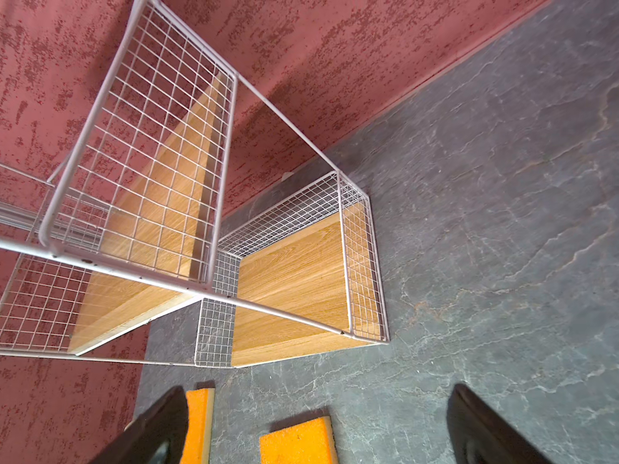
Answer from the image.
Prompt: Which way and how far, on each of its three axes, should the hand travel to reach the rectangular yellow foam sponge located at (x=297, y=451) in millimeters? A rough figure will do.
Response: Left: 17 millimetres; down: 287 millimetres; forward: 143 millimetres.

